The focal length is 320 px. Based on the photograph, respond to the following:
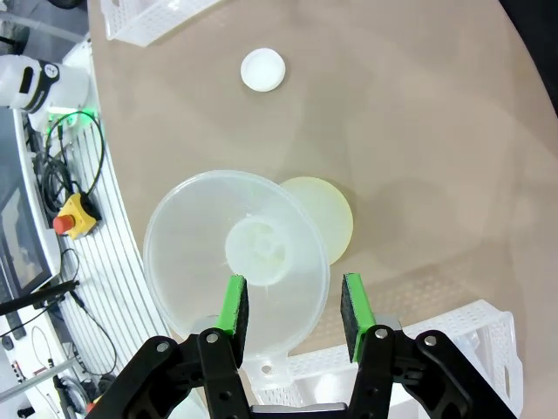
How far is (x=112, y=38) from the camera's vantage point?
33.9cm

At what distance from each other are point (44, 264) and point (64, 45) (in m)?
1.82

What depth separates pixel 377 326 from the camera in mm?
102

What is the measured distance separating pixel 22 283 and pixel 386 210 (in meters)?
0.97

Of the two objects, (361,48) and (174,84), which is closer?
(361,48)

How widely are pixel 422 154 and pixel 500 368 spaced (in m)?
0.27

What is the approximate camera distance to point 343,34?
1.073 feet

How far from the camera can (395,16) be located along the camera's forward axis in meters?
0.31

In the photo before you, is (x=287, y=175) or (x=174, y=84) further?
(x=174, y=84)

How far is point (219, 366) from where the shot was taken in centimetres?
8.7

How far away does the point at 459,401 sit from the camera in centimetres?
6.9

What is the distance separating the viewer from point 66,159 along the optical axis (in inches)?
25.92

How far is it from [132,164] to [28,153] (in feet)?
1.79

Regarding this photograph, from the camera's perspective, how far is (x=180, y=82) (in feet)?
1.28

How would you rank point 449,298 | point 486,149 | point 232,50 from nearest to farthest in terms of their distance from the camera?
point 486,149
point 449,298
point 232,50

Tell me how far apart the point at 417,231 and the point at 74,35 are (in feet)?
7.51

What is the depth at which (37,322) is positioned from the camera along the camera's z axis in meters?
0.70

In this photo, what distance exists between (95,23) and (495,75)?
642mm

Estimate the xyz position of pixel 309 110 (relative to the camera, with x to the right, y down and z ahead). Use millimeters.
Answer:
(32, -120, 348)

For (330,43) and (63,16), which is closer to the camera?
(330,43)

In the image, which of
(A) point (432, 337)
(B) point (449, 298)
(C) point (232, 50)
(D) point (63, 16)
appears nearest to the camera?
(A) point (432, 337)

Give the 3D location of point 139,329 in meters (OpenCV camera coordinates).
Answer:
(-0.314, 0.255, 0.627)

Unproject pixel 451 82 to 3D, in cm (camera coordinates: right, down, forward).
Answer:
(19.2, -14.9, 30.0)
